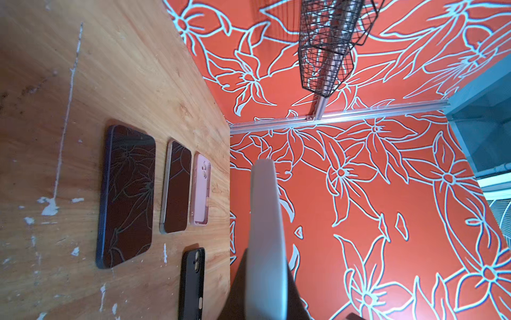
I need the width of the dark blue phone at x=127, y=196. [centimetres] Number only.
6.6

dist the black case at x=192, y=283 to the pink case at x=201, y=191 (centimetres)? Number only.
17.1

Please compare the dark blue phone at x=127, y=196 and the silver-edged phone at x=177, y=188 and say which is nearer to the camera.
dark blue phone

